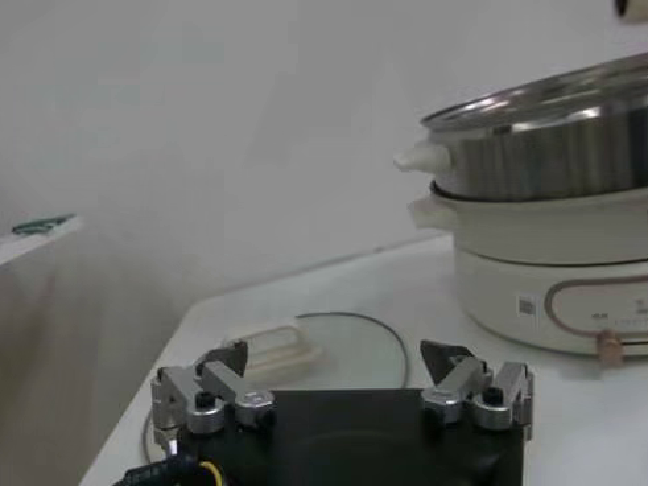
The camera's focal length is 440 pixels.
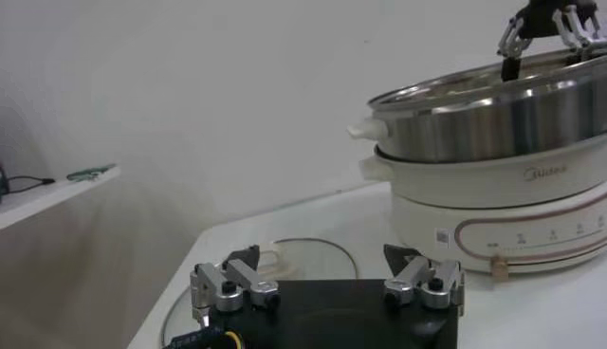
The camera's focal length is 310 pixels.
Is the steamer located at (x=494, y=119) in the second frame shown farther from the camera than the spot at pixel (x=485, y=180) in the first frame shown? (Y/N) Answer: N
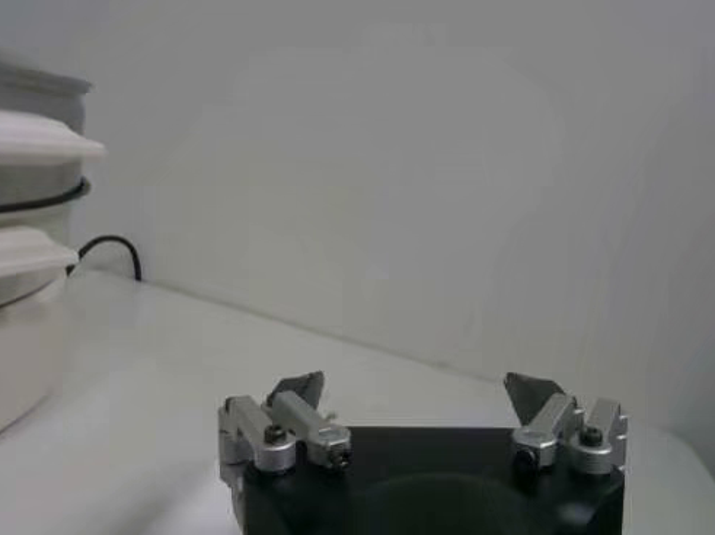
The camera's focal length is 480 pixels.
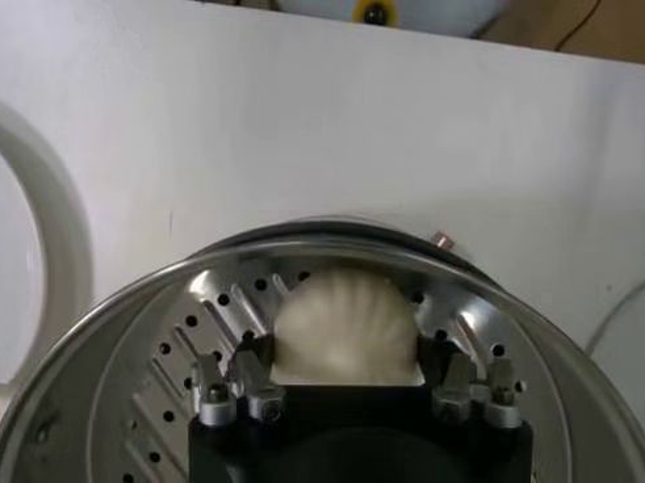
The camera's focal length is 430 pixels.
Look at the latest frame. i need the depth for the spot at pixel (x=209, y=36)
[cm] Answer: 36.4 centimeters
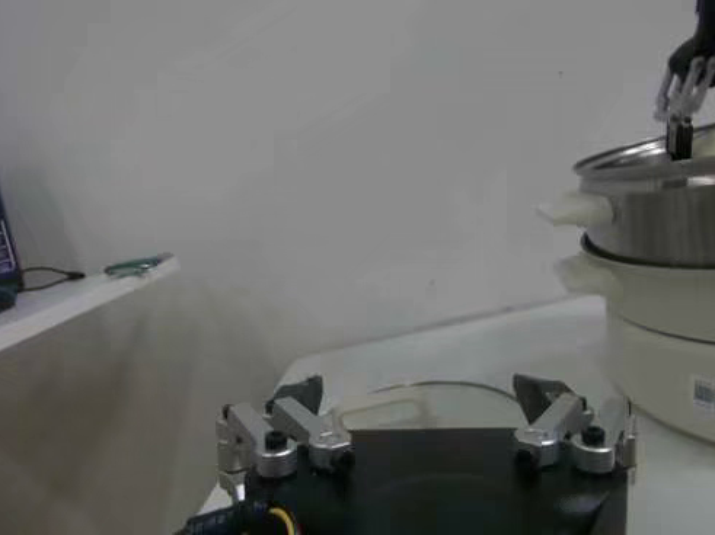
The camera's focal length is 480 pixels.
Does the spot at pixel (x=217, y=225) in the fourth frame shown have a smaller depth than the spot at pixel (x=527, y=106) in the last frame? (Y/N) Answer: Y
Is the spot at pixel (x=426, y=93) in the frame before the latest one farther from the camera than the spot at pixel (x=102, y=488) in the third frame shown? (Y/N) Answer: Y
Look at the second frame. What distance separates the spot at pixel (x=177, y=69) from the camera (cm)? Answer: 68.3 centimeters
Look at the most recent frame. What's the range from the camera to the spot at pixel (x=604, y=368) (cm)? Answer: 48.9 centimeters
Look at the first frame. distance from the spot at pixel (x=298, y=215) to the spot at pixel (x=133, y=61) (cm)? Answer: 36.1 centimeters
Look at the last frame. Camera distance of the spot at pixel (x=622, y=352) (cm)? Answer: 39.0 centimeters
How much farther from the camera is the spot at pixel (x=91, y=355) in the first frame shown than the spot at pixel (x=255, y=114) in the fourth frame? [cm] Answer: 44.6 centimeters
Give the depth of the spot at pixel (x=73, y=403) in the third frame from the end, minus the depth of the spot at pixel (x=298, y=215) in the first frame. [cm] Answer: -39.3 centimeters
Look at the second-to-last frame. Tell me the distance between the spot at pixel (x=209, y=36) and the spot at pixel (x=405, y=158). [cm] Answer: 19.6 centimeters
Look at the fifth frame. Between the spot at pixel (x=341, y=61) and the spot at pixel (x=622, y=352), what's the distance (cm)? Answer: 52.6 centimeters
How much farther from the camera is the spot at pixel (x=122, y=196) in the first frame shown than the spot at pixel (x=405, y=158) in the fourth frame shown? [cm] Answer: 36.7 centimeters
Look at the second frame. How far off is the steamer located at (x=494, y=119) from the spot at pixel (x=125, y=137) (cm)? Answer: 73.4 centimeters
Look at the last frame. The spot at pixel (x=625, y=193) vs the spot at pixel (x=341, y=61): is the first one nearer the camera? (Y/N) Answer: Y
